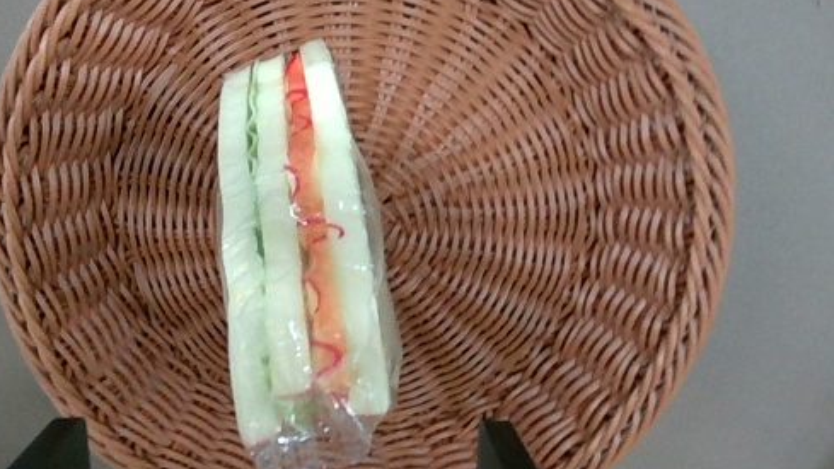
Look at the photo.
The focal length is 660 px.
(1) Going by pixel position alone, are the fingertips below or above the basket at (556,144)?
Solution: below
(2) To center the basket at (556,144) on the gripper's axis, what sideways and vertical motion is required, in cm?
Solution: right 10.7 cm / up 6.3 cm
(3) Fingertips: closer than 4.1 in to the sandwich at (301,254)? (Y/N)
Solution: Y
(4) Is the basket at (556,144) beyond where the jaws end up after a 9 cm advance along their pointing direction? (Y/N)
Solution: Y
